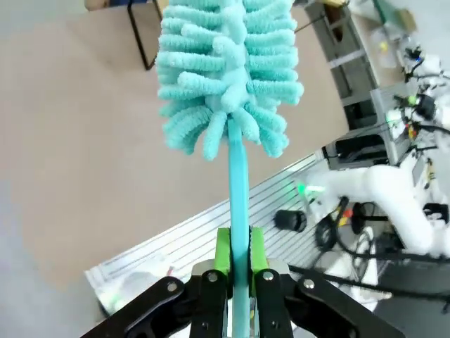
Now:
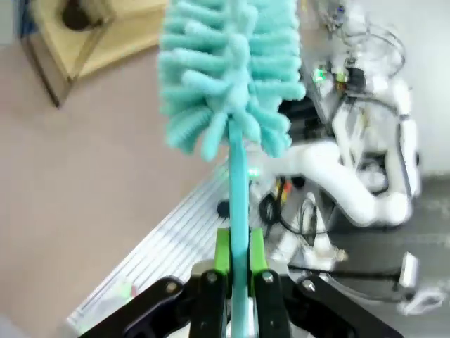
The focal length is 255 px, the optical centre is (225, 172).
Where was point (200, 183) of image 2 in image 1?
[263, 179]
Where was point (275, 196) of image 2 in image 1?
[334, 220]
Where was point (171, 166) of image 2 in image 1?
hidden
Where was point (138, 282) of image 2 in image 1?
[178, 263]
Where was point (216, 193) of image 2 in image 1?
[276, 203]
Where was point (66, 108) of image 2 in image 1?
[152, 72]
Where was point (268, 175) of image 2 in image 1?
[331, 196]
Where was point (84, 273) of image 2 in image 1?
[125, 229]
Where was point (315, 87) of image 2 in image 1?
[388, 126]
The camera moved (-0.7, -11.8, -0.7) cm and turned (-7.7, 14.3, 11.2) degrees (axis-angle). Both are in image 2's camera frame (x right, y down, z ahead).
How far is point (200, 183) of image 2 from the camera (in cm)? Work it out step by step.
Same point in image 1: (263, 179)
Lens distortion: small
With the camera's turn undone = (263, 179) rotated by (7.7, -14.3, -11.2) degrees = (197, 143)
Parallax in y = 143 - 183 = -40 px
Pixels from centre = 143 - 172 = -29 px
Depth = (focal length × move down - pixels from centre × move ahead) / parallax = (255 × (-11.8) - (-29) × (-0.7)) / (-40) = (-3009 - 20.3) / (-40) = -3029.3 / (-40) = 75.7 cm
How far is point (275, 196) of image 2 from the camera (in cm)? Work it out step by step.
Same point in image 1: (334, 220)
Lens distortion: too large to triangulate
Depth by eye ≈ 121.1 cm
